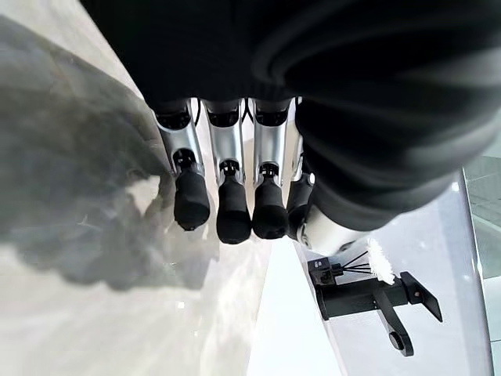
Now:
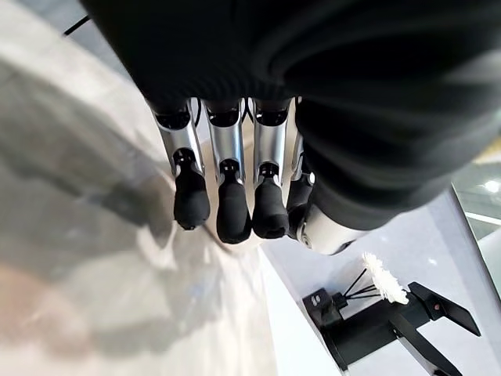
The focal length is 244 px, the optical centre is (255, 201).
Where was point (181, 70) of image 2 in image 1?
on the gripper
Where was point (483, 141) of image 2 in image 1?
on the gripper
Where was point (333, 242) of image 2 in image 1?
on the gripper
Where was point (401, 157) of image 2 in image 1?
on the gripper
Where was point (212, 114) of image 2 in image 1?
on the gripper
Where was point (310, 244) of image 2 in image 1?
on the gripper
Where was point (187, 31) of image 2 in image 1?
on the gripper
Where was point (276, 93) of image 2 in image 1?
on the gripper
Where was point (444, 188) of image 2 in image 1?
on the gripper
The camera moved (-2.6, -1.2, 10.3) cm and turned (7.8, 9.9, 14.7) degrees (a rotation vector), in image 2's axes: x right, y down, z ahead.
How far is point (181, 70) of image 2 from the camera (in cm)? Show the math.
In image 1: it moves with the camera, so can't triangulate
Depth by eye ≈ 6.1 cm
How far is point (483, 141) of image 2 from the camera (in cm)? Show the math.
In image 1: it moves with the camera, so can't triangulate
Depth by eye ≈ 5.2 cm
